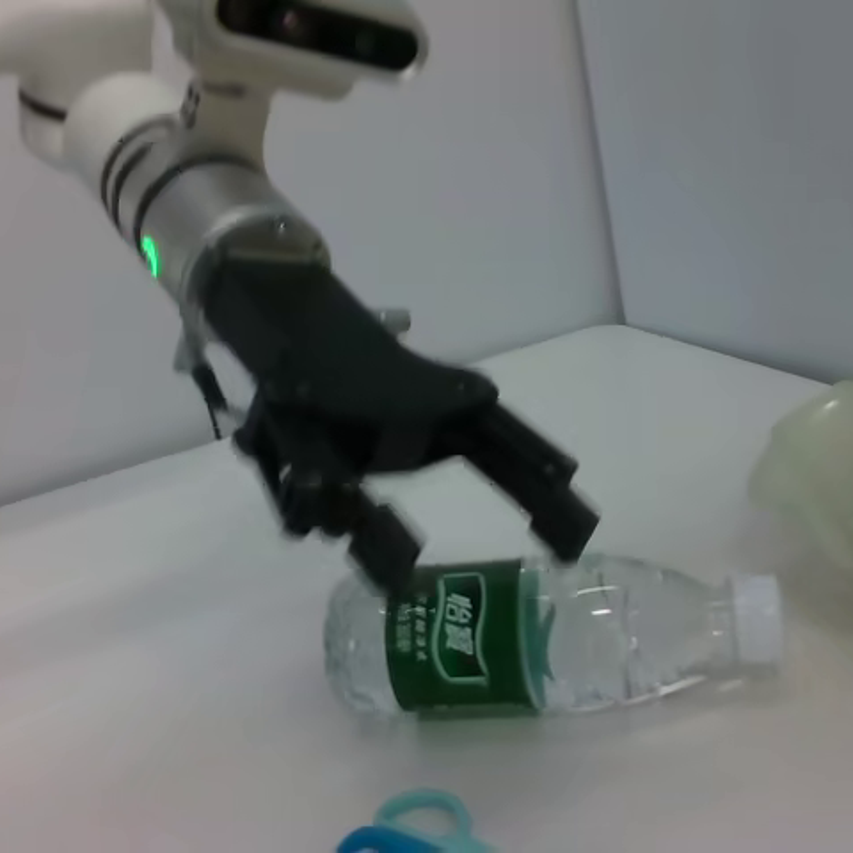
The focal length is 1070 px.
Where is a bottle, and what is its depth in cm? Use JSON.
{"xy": [603, 631], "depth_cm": 40.9}
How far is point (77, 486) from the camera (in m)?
0.82
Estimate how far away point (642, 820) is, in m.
0.37
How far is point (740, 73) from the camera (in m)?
0.71
